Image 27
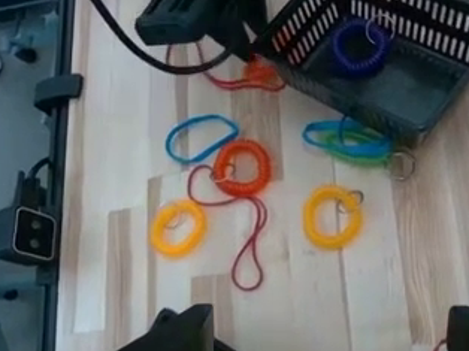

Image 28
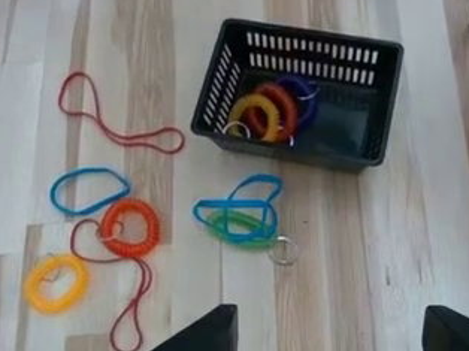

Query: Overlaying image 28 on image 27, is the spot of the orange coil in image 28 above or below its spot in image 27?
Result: below
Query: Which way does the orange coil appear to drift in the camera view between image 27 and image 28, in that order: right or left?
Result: left
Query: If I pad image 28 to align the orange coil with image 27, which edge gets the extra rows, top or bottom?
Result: bottom
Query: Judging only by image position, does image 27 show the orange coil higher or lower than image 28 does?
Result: higher
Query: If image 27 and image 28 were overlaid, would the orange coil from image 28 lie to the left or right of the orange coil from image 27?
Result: left
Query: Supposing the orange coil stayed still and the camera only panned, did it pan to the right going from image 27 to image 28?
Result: yes
